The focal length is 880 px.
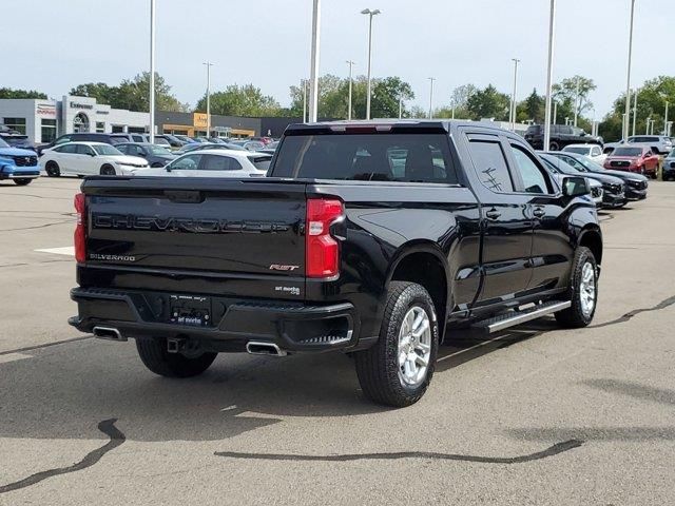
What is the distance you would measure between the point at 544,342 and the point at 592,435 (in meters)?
2.86

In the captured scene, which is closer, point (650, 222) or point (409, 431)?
point (409, 431)

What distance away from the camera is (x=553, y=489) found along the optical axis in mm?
4414

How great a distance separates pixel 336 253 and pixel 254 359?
7.89 feet

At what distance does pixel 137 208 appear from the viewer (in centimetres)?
559

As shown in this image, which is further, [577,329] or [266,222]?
[577,329]

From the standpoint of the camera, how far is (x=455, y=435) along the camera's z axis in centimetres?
525

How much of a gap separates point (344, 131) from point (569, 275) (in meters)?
2.77

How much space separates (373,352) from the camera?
5.59 m

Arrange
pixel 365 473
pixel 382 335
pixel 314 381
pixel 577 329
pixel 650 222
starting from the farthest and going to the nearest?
pixel 650 222
pixel 577 329
pixel 314 381
pixel 382 335
pixel 365 473

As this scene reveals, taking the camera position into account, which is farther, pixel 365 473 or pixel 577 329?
pixel 577 329

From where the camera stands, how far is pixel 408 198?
5.88 m

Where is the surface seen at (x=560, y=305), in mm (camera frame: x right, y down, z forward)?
(2059, 482, 8109)

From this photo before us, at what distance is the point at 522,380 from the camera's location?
6.63 m

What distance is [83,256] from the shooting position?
5.87 metres

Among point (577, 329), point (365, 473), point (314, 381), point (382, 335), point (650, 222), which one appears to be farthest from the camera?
point (650, 222)

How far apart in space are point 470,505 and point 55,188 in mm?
27059

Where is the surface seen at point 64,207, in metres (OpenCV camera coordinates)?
(-6.91, -1.16, 22.27)

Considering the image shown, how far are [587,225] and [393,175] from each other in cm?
273

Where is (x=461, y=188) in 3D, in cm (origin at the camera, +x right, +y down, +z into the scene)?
(93, -49, 658)

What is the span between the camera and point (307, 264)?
511 centimetres

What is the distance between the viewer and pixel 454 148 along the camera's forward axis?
6.81m

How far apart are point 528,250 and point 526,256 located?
0.21ft
